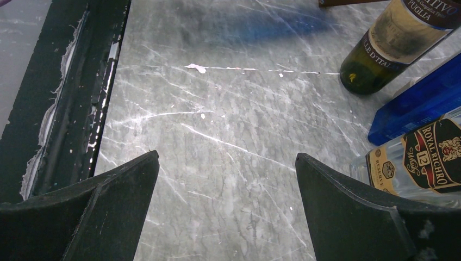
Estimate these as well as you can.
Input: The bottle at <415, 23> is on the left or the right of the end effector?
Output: right
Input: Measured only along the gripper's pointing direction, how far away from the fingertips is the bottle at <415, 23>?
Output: 165 mm
